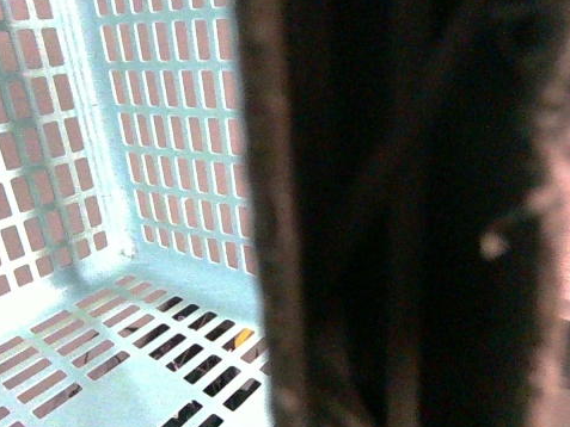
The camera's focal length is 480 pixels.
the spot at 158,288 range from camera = 34 cm
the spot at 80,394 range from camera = 26 cm
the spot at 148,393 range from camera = 26 cm
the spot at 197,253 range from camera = 33 cm
